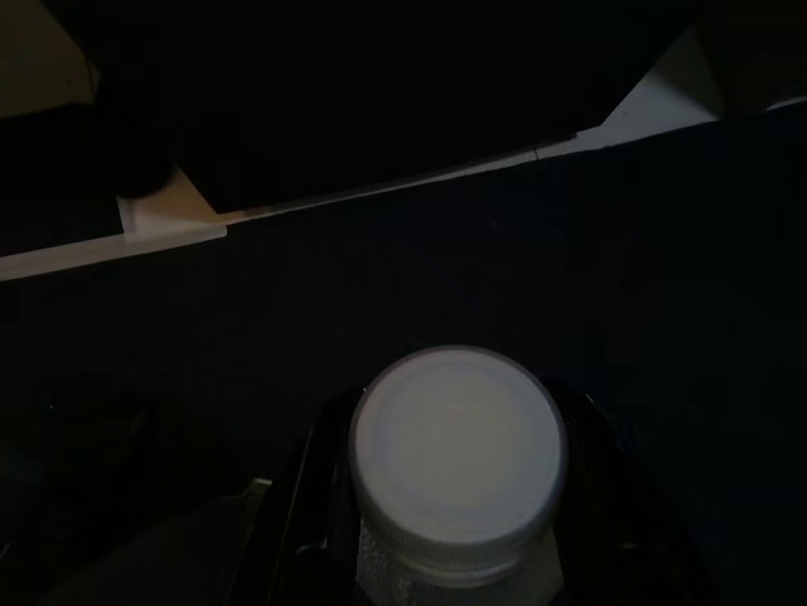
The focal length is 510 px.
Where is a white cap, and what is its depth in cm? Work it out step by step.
Location: (458, 442)
Edges: (352, 466), (565, 466)
Apparent size = 565 − 352 = 213 px
Actual size ≈ 3.1 cm
Distance from the camera = focal length × actual size / apparent size = 510 × 3.1 / 213 = 7.4 cm
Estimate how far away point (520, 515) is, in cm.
6.9
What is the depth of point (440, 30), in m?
0.40
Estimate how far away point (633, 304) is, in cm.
67.6
